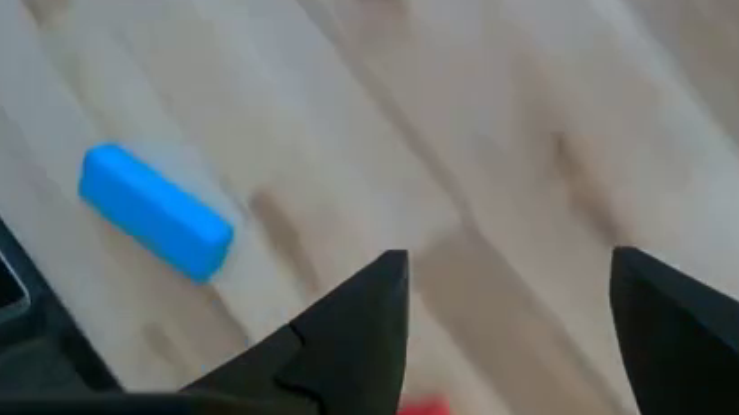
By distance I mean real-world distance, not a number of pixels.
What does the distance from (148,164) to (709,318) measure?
27.1 cm

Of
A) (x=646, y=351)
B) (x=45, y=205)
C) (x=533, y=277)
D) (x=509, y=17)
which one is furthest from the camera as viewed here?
(x=45, y=205)

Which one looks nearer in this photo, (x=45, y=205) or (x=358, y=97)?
(x=358, y=97)

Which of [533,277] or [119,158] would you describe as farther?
[119,158]

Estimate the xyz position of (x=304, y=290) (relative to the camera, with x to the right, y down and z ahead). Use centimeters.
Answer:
(-2.7, 3.7, 27.2)

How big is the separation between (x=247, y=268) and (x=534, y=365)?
0.138 meters

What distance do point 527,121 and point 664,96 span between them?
48 millimetres

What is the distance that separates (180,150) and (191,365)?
0.364ft

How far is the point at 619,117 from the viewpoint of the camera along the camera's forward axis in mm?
193

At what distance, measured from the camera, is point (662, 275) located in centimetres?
8.7

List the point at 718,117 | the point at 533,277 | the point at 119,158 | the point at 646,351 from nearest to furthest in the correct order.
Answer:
the point at 646,351 → the point at 718,117 → the point at 533,277 → the point at 119,158

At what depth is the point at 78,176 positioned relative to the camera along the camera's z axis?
31.9 cm

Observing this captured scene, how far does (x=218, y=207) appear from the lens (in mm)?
283

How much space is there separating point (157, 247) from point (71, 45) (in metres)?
0.108

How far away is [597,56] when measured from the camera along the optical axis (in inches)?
7.52

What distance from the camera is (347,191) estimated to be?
9.82 inches

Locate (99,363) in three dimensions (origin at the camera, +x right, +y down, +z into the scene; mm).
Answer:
(-144, 85, 349)

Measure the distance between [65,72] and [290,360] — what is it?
28.7cm

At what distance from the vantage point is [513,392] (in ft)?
0.780

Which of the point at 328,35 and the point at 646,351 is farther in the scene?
the point at 328,35

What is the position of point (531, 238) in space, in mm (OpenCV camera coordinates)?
(62, 12, 218)

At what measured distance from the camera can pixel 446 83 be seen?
0.716 ft

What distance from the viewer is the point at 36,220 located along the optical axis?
1.121ft
